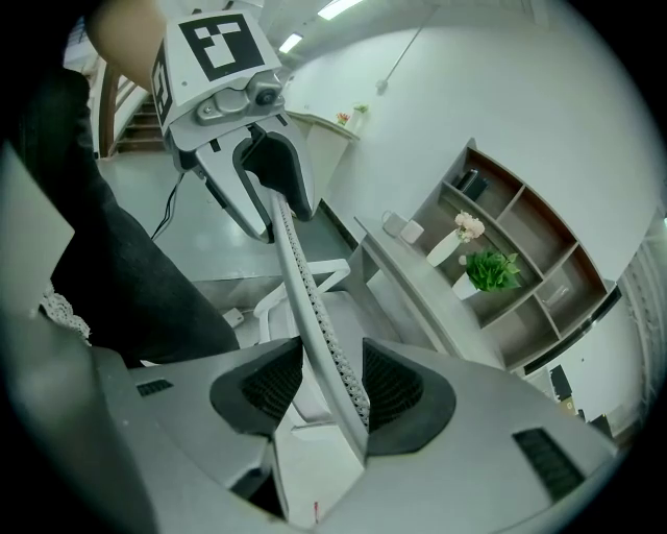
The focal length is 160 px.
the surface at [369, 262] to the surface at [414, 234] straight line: 28 cm
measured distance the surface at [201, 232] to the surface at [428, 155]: 142 cm
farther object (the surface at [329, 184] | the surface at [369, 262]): the surface at [329, 184]
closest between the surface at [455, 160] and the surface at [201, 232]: the surface at [455, 160]
